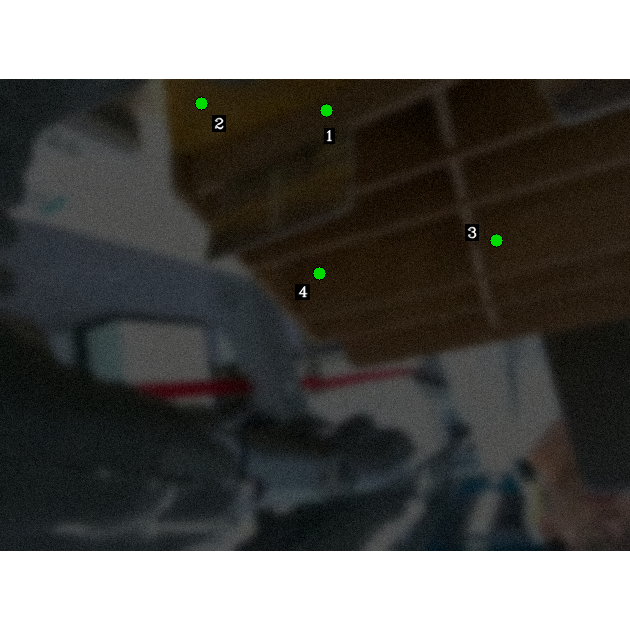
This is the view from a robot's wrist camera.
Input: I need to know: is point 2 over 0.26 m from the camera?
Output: no
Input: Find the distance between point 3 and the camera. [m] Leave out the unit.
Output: 0.211
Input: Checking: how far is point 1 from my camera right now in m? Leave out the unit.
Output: 0.147
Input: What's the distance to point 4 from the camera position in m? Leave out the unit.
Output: 0.244
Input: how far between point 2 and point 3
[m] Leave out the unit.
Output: 0.149
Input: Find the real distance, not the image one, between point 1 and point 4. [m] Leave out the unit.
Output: 0.108
